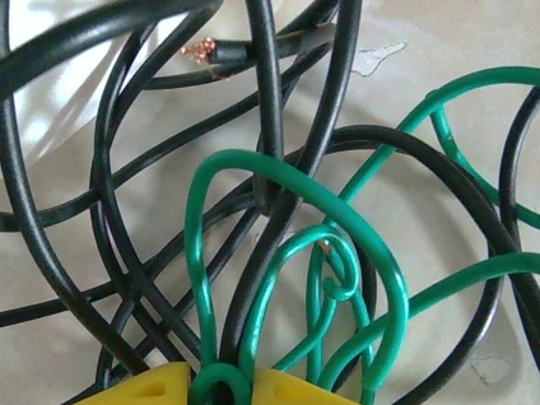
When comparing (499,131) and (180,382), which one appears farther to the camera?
(499,131)

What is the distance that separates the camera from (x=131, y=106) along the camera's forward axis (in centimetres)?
12.9

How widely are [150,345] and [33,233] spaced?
0.049 metres

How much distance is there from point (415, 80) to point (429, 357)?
67 mm

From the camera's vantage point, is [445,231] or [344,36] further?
[445,231]

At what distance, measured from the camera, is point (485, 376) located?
0.113m

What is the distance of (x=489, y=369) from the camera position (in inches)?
4.47

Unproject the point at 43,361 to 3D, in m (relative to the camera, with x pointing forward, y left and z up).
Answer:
(0.114, 0.054, -0.038)

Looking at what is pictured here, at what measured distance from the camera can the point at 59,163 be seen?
0.126 metres

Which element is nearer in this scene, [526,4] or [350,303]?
[350,303]

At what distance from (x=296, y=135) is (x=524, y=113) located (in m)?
0.053

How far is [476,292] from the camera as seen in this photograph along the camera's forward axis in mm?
118

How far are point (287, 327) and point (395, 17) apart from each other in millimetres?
84

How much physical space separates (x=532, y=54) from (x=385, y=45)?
1.41 inches

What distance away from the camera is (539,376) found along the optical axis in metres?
0.113

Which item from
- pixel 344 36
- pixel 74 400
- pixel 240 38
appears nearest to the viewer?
pixel 344 36

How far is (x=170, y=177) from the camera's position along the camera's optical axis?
0.410 ft

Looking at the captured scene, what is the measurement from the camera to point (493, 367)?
0.114 m

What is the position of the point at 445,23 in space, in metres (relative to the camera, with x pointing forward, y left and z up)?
(0.134, -0.044, 0.046)

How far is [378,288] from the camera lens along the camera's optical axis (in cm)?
11.7

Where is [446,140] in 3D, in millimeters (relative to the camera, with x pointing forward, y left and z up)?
(122, -41, 14)

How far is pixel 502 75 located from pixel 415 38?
0.143 feet

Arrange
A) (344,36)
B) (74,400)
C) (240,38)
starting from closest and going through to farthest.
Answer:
(344,36)
(74,400)
(240,38)
